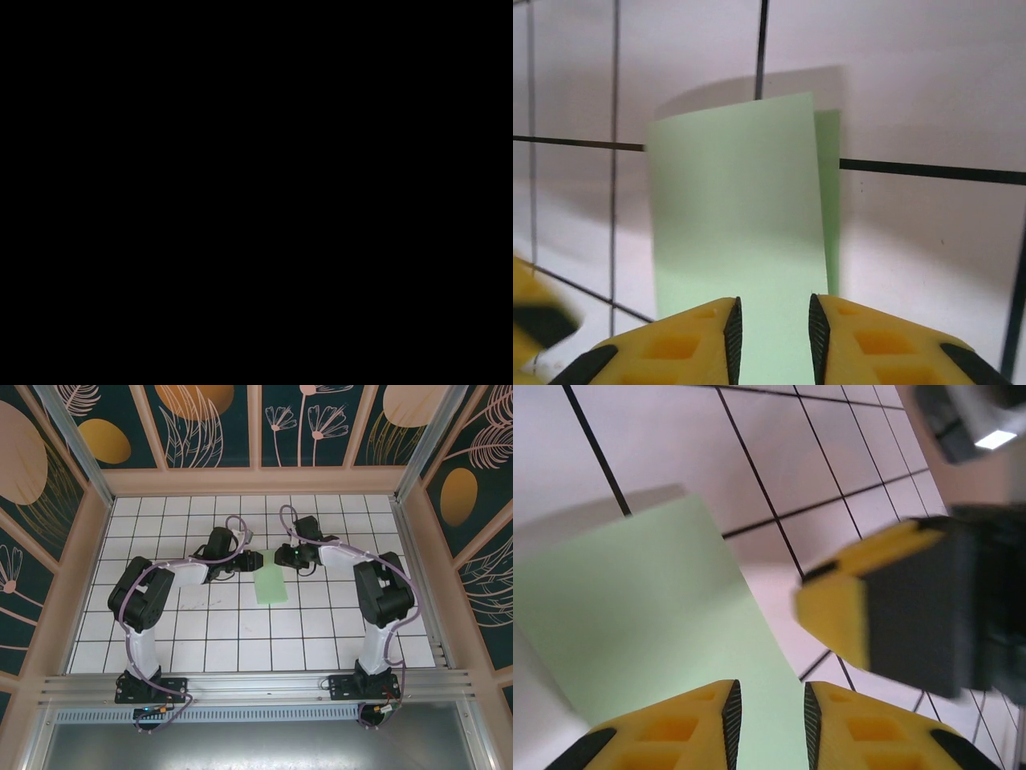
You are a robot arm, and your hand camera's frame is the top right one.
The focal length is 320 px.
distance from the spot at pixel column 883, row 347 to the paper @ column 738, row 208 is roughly 8.9 cm
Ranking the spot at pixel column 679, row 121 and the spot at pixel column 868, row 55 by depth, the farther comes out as the spot at pixel column 679, row 121.
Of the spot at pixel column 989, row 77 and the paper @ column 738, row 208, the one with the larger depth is the paper @ column 738, row 208.
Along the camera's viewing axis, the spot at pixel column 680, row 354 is 6.7 cm out.
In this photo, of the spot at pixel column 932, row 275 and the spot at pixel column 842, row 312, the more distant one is the spot at pixel column 932, row 275.
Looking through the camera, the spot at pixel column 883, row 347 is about 7.2 cm away.
